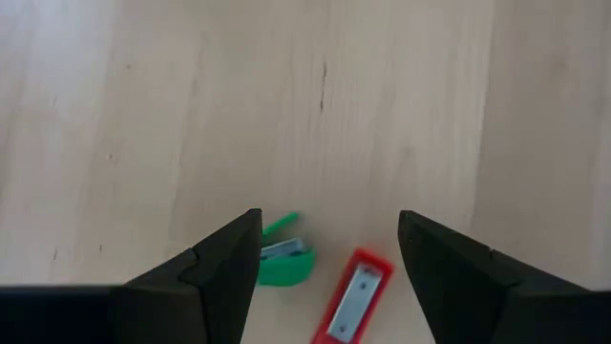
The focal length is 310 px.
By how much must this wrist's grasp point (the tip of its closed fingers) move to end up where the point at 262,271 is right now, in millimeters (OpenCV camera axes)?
(-29, 25, 25)

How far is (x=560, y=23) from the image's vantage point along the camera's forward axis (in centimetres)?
14.1

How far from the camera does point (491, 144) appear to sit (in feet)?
0.461

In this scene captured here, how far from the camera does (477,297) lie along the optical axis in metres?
0.066

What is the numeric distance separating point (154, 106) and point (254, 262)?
108mm

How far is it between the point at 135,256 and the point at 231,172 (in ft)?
0.212

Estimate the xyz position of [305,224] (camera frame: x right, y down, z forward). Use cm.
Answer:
(0.0, 2.4, 14.7)

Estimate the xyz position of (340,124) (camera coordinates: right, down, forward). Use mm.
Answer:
(17, -23, 148)

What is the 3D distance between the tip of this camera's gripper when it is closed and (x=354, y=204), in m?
0.038

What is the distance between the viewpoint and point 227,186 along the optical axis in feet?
0.497

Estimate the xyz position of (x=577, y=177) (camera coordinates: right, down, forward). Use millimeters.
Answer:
(121, 2, 136)

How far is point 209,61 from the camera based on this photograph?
0.513 ft

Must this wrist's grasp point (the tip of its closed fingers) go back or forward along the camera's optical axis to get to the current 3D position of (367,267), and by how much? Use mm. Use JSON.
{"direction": "forward", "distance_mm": 28}

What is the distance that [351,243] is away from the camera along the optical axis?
0.473ft

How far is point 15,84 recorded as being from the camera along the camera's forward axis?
0.547 ft

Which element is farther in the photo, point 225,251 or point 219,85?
point 219,85

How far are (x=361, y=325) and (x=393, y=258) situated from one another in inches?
1.29

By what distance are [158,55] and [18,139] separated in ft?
0.288

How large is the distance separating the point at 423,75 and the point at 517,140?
0.171ft

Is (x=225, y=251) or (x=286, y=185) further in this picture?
(x=286, y=185)

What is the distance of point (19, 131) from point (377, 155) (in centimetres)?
18.8

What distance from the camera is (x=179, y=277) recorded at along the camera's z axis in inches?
2.39

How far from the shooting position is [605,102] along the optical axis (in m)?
0.137

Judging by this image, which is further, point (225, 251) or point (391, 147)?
point (391, 147)

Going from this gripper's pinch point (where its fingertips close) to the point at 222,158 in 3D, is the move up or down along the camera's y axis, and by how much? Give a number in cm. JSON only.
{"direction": "up", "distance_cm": 2.6}
